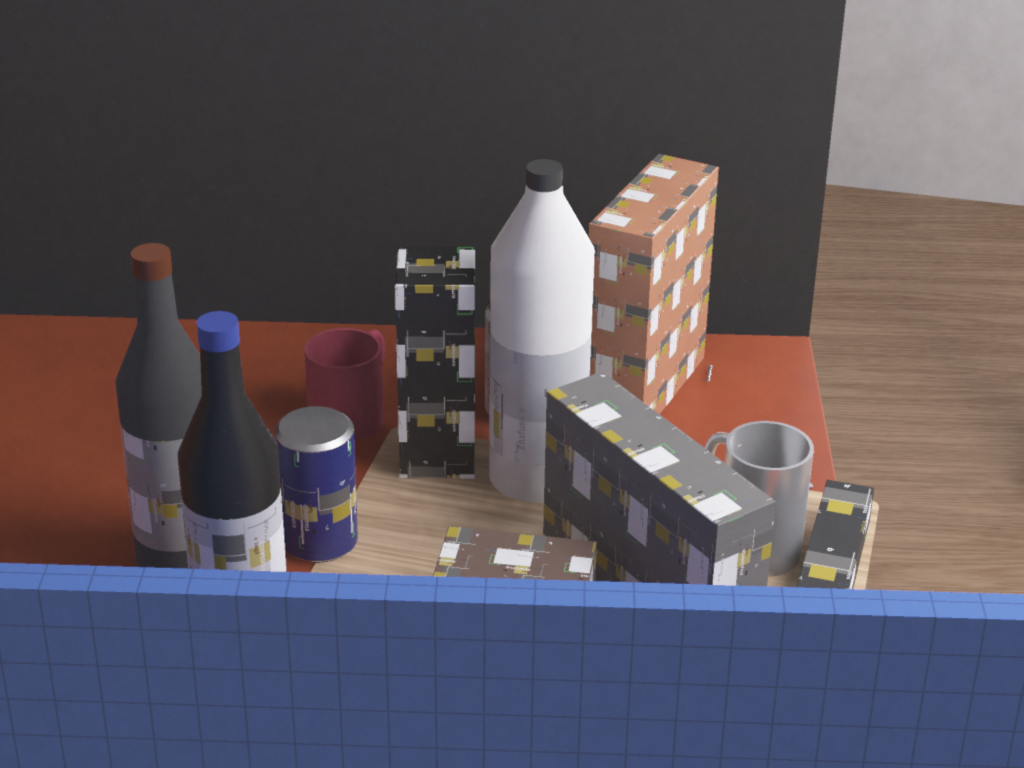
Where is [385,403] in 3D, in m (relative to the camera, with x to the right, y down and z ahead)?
(-0.122, 0.019, 1.868)

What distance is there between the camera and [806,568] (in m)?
1.595

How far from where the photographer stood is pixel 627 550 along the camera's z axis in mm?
1579

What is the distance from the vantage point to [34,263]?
80.86 inches

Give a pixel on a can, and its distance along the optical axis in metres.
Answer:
[317, 483], 1.605 metres

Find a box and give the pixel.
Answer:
(653,278)

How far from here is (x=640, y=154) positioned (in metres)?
1.961

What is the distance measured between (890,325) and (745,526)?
234.5 cm

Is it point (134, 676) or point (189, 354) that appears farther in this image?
point (189, 354)

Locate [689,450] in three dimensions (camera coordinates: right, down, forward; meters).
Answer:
(0.141, 0.053, 1.540)

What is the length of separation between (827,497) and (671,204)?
30.4 cm

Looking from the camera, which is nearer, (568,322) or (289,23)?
(568,322)

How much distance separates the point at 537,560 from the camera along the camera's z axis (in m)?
1.535

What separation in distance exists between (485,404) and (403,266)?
0.220 meters

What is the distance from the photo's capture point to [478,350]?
6.407 feet

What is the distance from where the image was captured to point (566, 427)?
5.258 ft

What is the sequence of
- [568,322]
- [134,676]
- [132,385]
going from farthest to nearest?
[568,322] → [132,385] → [134,676]

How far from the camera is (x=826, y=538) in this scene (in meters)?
1.630

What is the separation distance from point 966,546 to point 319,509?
70.30 inches
